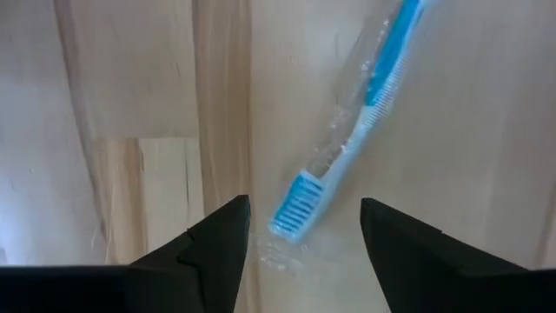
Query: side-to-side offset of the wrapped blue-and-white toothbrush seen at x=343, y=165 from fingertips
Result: 1.6 cm right
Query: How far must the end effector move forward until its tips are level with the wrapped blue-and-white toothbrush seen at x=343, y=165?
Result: about 1.1 cm
